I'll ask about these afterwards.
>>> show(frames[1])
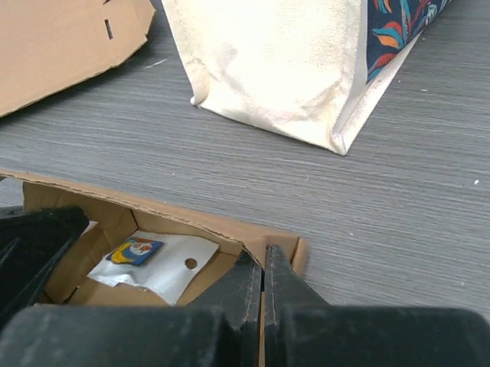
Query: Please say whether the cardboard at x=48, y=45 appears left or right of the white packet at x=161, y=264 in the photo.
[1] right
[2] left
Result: [2] left
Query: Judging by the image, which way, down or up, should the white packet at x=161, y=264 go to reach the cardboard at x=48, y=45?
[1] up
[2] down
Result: [1] up
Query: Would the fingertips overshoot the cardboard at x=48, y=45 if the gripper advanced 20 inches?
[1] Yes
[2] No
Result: [1] Yes
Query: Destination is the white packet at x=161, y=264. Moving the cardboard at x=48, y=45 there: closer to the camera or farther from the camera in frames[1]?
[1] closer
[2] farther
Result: [1] closer
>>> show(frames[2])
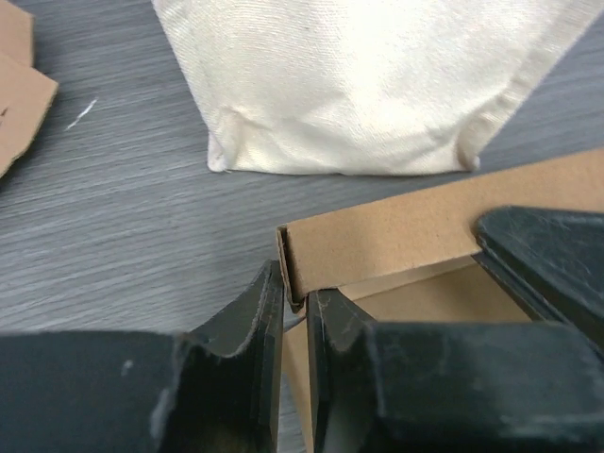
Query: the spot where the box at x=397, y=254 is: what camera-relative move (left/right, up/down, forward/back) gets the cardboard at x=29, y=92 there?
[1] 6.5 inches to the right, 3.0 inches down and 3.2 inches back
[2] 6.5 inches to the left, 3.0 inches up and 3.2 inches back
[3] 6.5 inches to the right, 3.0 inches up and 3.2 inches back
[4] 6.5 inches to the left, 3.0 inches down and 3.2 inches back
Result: [1] 6.5 inches to the right, 3.0 inches down and 3.2 inches back
